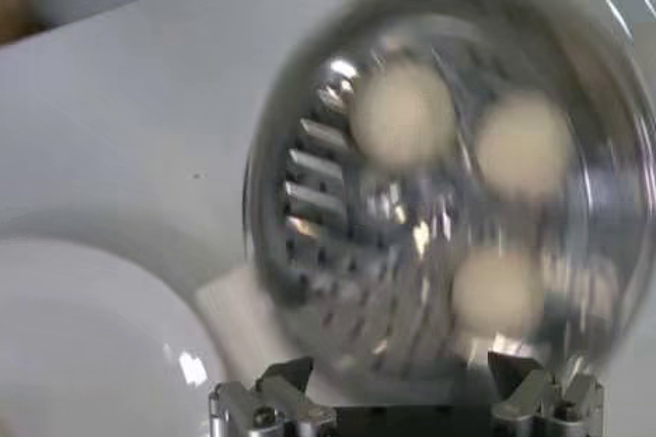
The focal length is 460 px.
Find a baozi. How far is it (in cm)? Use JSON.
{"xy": [404, 109], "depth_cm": 31.5}
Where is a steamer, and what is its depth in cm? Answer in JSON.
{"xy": [304, 182], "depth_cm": 33.2}
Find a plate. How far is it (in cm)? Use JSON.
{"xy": [66, 350], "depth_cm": 42.2}
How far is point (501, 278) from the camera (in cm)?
35.4
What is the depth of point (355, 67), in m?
0.328
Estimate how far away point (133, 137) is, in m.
0.428
